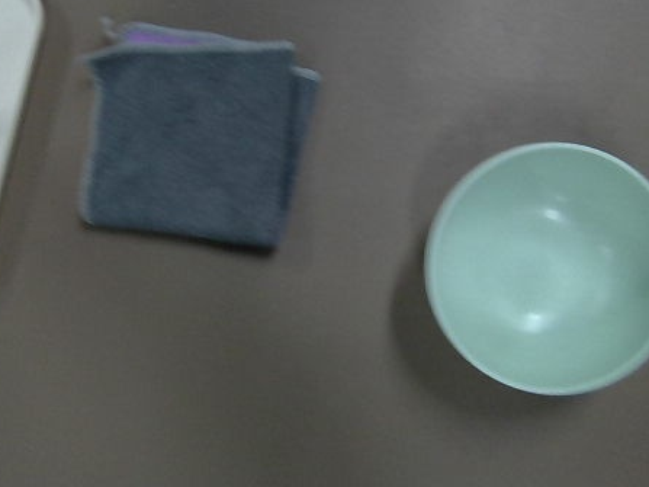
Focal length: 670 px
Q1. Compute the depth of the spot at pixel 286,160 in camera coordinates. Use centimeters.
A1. 41.5 centimetres

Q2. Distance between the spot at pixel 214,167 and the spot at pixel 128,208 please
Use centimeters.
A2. 5.8 centimetres

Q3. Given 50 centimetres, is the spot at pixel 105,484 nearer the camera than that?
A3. Yes

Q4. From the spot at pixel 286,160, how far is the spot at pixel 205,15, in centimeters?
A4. 10.9 centimetres

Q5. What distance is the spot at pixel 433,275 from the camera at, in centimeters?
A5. 37.3 centimetres

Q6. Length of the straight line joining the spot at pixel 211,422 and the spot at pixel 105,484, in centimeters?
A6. 7.5 centimetres

